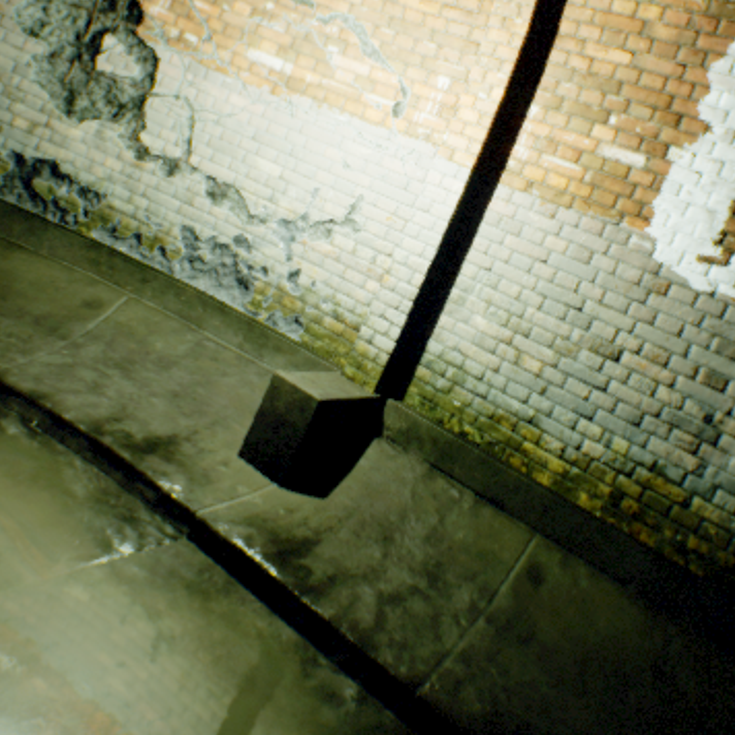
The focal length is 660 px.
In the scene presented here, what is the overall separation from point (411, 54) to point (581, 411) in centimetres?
265

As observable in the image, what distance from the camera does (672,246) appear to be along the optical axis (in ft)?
11.9

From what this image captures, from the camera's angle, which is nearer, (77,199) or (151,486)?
(151,486)

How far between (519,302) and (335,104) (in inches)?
78.1

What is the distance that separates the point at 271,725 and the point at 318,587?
2.28 ft

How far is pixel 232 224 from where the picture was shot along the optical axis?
4932 millimetres

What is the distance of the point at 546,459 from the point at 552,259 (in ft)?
3.93

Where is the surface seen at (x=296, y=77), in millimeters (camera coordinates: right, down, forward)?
(-533, -2170, 4661)

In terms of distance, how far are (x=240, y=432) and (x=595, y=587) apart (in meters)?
2.16

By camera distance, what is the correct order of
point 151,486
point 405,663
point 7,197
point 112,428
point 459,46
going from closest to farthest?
point 405,663 → point 151,486 → point 112,428 → point 459,46 → point 7,197

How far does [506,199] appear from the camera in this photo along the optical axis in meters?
4.10

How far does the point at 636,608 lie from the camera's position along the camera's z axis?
3.56 meters

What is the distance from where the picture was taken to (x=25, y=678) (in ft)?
7.46

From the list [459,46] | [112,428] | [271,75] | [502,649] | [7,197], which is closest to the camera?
[502,649]

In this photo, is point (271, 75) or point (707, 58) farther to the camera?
point (271, 75)

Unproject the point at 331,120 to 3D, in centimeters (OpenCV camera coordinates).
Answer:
(-26, -181, 460)

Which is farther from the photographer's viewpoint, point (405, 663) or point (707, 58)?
point (707, 58)

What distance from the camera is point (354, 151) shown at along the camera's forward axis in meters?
4.57

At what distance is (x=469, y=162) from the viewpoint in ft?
13.1

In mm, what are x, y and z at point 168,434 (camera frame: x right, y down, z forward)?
(-1107, 338, 3914)

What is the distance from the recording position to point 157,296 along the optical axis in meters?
5.01

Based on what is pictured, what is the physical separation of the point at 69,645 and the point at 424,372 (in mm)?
2511

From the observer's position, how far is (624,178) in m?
3.73
